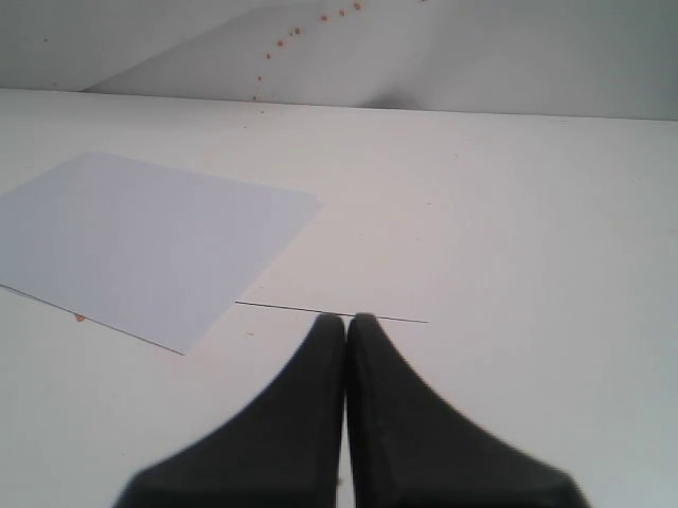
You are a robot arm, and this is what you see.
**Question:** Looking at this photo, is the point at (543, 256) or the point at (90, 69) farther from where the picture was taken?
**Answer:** Farther: the point at (90, 69)

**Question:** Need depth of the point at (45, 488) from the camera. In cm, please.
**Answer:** Close to 27.1 centimeters.

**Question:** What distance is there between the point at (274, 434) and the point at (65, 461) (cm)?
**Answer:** 27.4 centimeters

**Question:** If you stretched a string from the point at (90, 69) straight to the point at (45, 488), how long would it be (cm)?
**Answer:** approx 62.4 centimeters

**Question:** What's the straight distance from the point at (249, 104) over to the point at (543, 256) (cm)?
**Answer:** ~45.8 centimeters

